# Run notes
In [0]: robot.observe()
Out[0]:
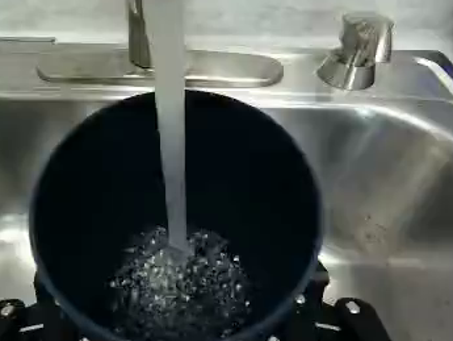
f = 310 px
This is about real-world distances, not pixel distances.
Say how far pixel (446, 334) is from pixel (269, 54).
Somewhere around 30.5 cm.

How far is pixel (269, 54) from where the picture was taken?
The depth is 36.0 cm.

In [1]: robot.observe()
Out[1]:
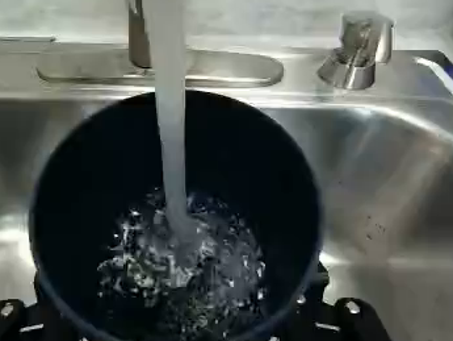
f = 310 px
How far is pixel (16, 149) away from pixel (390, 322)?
Straight line: 44.8 cm.

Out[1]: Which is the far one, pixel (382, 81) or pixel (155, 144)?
Pixel (382, 81) lies farther out.

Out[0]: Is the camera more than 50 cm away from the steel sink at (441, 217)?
No

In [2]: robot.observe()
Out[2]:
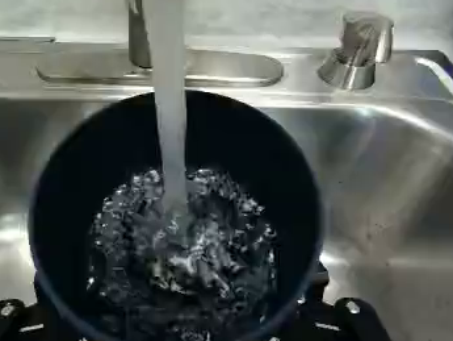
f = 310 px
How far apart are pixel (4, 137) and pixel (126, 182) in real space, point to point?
Somewhere around 27.7 cm.

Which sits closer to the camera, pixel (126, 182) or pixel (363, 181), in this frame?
Pixel (126, 182) sits closer.

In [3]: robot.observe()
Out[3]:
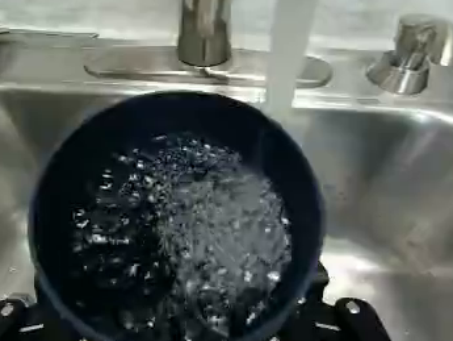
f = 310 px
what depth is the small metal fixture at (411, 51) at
Roughly 30.8 cm from the viewpoint.

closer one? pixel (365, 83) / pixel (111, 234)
Pixel (111, 234) is closest.

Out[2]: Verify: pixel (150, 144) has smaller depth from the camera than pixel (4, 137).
Yes

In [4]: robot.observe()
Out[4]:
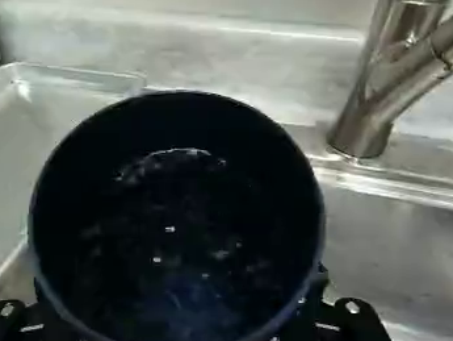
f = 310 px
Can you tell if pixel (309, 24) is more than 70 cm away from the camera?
No

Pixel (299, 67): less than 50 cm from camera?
Yes

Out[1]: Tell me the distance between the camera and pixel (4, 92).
Its depth is about 29.1 cm.

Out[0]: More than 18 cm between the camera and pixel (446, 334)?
Yes

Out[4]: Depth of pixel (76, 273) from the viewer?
Roughly 11.8 cm.

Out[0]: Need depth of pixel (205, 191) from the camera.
Roughly 15.1 cm.

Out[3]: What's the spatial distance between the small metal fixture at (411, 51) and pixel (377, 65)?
Somewhere around 3.6 cm.

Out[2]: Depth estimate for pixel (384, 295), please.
The depth is 37.3 cm.

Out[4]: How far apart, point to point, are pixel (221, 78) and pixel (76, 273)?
About 34.3 cm.

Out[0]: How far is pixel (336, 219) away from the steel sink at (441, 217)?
approx 10.5 cm

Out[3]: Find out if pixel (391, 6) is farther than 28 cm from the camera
Yes

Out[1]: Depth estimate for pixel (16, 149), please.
About 33.1 cm.

